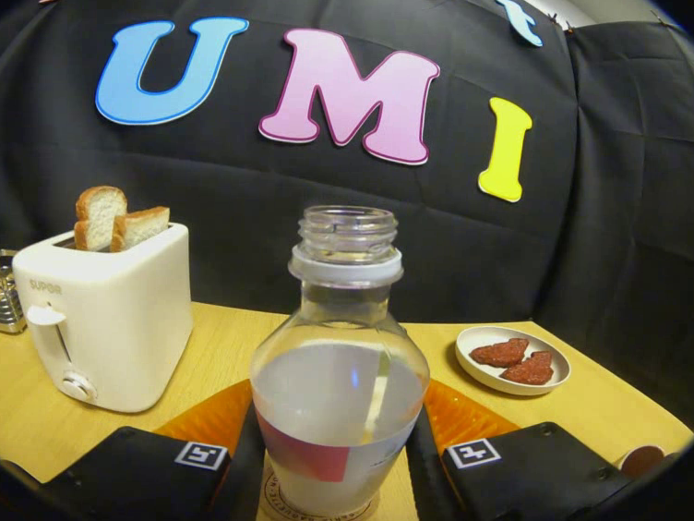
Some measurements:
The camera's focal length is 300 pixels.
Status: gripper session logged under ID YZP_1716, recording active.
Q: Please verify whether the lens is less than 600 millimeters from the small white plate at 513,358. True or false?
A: True
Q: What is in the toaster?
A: Two pieces of bread are in the toaster.
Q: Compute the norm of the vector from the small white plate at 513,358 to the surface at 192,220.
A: About 594 millimeters
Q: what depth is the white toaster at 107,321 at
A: About 166 millimeters
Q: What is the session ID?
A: YZP_1716
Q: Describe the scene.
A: A gripper with black and orange parts is around an open clear bottle holding a cloudy liquid. A white toaster with bread stands to the left, and a white dish with two reddish-brown pieces of food is to the right. Colorful letters hang on a black cloth behind them.
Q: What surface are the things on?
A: A light wooden tabletop
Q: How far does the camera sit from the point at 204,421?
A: About 88 millimeters
